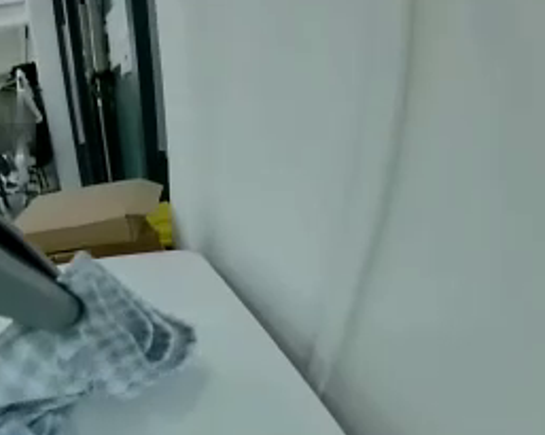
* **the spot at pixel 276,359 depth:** 28.3 centimeters
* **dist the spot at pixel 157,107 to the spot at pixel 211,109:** 108.5 centimeters
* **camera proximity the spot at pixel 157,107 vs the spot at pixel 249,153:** the spot at pixel 249,153
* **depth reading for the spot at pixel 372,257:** 28.0 centimeters
